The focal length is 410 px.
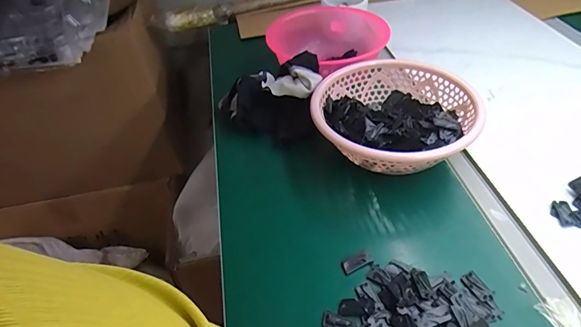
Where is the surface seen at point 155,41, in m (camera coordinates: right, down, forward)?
(-0.326, -0.295, 0.980)

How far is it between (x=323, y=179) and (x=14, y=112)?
23.94 inches

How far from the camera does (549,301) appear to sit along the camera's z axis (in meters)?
0.385

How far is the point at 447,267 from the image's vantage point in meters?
0.417

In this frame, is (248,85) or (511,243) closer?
(511,243)

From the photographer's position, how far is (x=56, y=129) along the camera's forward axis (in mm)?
820

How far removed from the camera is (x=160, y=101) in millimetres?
870

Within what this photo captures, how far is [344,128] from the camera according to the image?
525 mm

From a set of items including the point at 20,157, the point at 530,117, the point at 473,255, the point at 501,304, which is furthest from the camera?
the point at 20,157

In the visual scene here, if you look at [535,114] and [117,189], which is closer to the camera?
[535,114]

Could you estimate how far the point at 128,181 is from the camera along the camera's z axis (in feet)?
3.335

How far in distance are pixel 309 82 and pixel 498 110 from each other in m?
0.274

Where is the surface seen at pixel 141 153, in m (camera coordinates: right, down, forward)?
(-0.354, -0.024, 0.967)

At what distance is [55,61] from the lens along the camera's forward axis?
70.9cm

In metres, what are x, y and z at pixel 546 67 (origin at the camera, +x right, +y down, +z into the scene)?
(0.424, -0.159, 0.673)

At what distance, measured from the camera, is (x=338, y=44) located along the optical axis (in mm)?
719

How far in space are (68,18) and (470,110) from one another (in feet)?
2.097

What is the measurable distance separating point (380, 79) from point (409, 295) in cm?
31.5

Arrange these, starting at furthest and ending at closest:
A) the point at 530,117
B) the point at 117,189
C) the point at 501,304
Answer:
the point at 117,189
the point at 530,117
the point at 501,304

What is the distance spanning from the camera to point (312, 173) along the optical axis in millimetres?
526

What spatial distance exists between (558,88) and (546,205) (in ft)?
0.909

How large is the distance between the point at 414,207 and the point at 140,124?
25.18 inches

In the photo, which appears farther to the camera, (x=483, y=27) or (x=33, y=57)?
(x=483, y=27)
